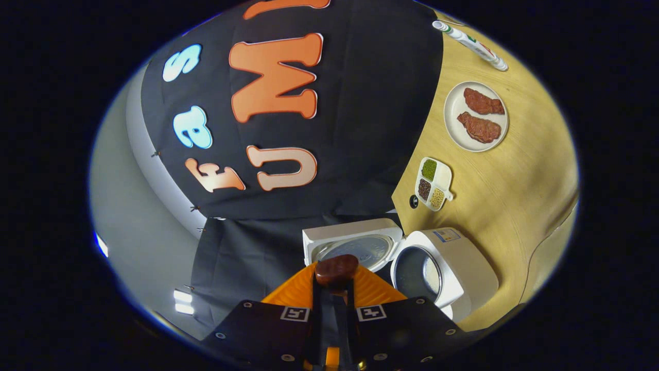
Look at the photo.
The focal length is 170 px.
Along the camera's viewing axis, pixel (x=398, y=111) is 528 millimeters out.
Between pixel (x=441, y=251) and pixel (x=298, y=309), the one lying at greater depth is pixel (x=441, y=251).
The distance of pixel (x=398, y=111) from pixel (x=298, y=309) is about 678 millimeters.
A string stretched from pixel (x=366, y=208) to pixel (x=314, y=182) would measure 444 millimeters.
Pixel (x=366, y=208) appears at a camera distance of 1086 millimeters.
